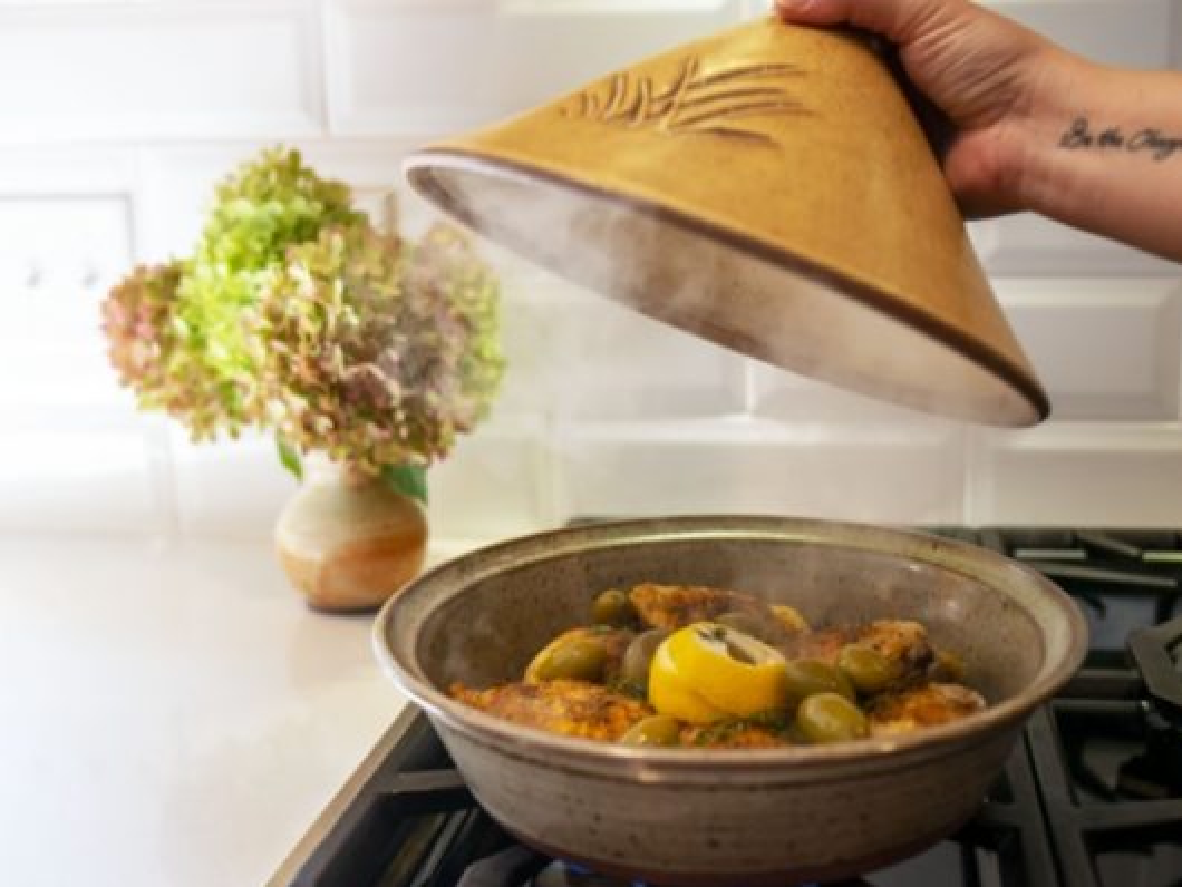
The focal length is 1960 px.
Of the yellow glazed lid at pixel (754, 217) and the cooked chicken piece at pixel (558, 707), the one in front from the camera's view is the yellow glazed lid.
The span of the yellow lemon slice at pixel (717, 674) from edge to edge is 5.5 centimetres.
Relative to the camera, the ceramic pot at pixel (349, 538) sits at a depth of 110.3 centimetres.
The real-world length of the yellow glazed lid at pixel (754, 217) comes to approximately 24.2 centimetres.
The span of the ceramic pot at pixel (349, 538) from edge to edge is 8.4 centimetres.
The real-world width of the flower bouquet is close to 23.8 centimetres.
Looking at the yellow lemon slice at pixel (717, 674) and the flower bouquet, what sits nearer the lens is the yellow lemon slice.
